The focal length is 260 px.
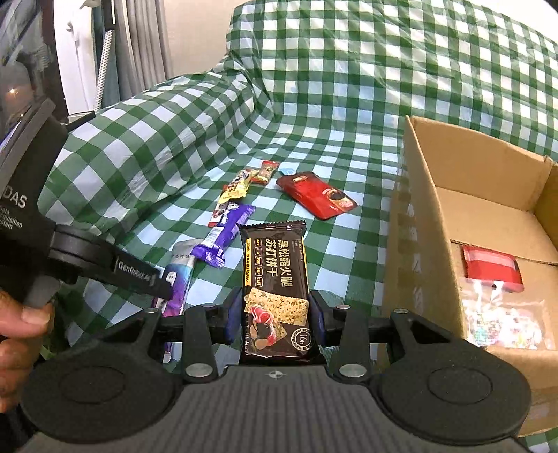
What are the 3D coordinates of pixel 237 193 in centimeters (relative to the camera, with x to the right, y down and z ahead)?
(-5.3, -5.5, 35.2)

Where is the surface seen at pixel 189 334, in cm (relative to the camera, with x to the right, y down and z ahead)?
(-2.7, 3.1, 7.4)

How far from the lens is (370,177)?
425 mm

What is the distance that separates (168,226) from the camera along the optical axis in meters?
0.346

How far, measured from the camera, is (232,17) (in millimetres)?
510

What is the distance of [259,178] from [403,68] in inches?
16.58

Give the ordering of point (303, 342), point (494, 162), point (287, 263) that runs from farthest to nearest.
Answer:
point (494, 162), point (287, 263), point (303, 342)

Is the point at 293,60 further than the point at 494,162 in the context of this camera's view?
Yes

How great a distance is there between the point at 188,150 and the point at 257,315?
356 millimetres

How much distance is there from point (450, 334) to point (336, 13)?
2.217 feet

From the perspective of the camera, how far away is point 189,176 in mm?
429

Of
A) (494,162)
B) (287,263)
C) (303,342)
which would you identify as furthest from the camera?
(494,162)

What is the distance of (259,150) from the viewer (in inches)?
20.75

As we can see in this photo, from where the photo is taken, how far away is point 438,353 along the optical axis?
5.6 cm

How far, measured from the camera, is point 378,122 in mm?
525

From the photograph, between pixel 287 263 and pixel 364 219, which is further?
pixel 364 219

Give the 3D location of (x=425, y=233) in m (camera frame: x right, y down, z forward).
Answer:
(0.094, 0.000, 0.144)

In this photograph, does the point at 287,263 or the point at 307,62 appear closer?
the point at 287,263

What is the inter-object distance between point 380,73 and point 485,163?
0.329 metres

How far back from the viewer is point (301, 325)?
126mm

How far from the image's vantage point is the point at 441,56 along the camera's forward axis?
397 mm

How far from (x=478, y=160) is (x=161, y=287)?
430 mm

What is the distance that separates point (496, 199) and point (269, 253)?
39.1 centimetres
